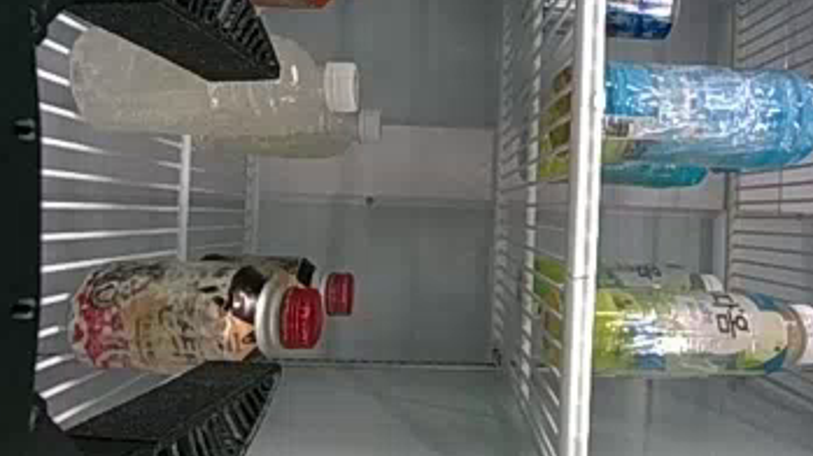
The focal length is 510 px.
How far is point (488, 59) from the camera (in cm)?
59.9
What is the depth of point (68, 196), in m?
0.282
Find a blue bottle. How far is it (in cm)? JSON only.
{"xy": [718, 119], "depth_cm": 30.8}
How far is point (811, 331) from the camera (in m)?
0.322
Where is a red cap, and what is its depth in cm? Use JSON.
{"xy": [304, 301], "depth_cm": 30.3}
